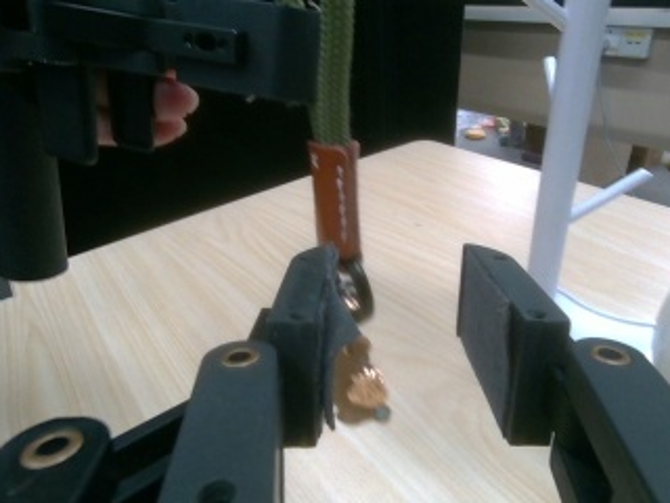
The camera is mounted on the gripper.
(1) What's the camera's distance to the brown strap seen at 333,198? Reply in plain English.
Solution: In camera coordinates, the brown strap seen at 333,198 has a depth of 13.8 cm.
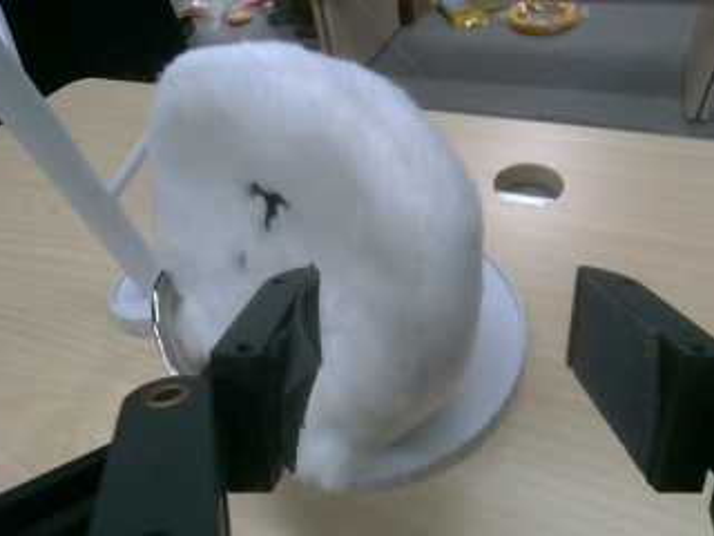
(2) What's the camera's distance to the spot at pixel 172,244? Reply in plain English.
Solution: In camera coordinates, the spot at pixel 172,244 has a depth of 19.7 cm.
